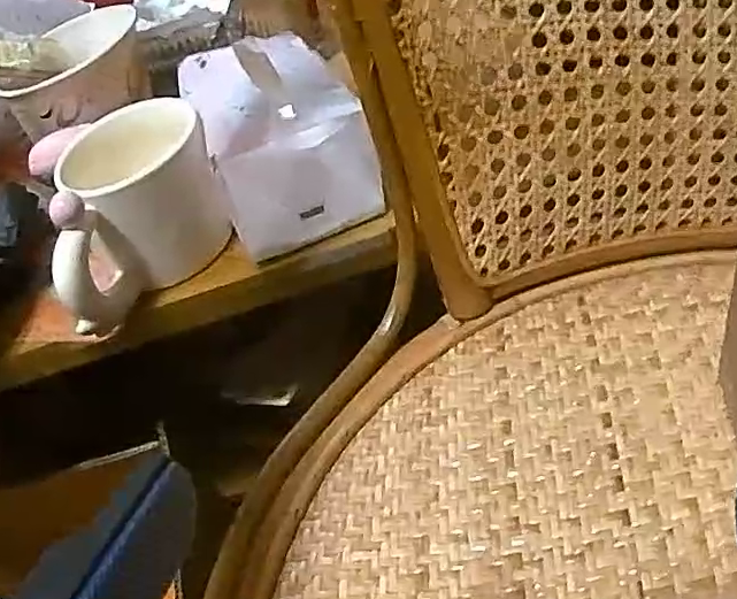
pixel (140, 361) depth value (centimeters): 60.7
depth of pixel (535, 170) (centimeters): 33.8
deeper of pixel (667, 232) and pixel (244, 566): pixel (667, 232)
pixel (302, 252) camera distance (centimeters): 43.2
pixel (414, 152) distance to camera (centimeters): 32.9
viewer distance to pixel (330, 413) (centimeters): 34.5
